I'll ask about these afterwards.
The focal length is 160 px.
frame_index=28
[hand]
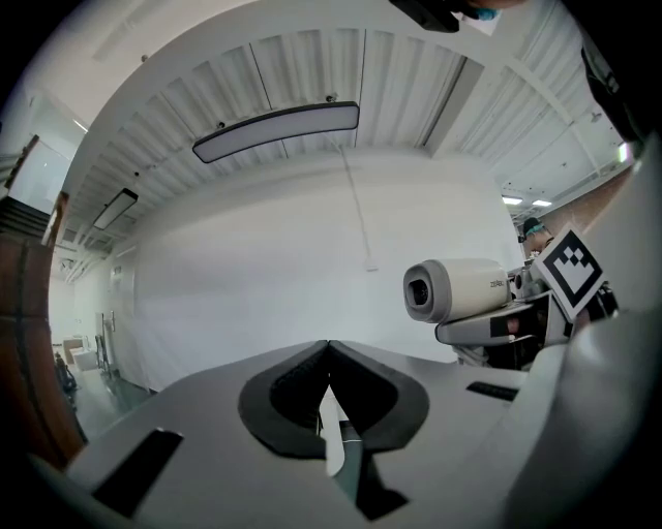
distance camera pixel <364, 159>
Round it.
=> 114 centimeters.
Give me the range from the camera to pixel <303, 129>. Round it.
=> 74 centimeters.
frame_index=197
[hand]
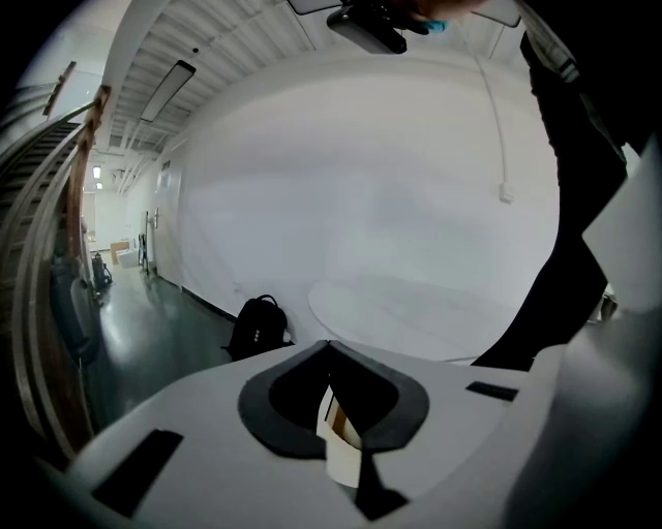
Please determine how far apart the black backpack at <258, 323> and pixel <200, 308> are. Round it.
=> 114 centimeters.
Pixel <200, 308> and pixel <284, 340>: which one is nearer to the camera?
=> Pixel <284, 340>.
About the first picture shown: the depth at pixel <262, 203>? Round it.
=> 113 centimeters.
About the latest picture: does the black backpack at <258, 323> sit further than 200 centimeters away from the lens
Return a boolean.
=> False
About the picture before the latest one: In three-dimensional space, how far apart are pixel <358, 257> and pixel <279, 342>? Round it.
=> 81 centimeters.
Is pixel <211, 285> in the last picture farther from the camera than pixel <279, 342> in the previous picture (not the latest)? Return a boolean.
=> True
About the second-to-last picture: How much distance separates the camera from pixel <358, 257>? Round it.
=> 104 centimeters.
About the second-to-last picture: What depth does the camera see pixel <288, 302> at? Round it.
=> 103 centimeters.
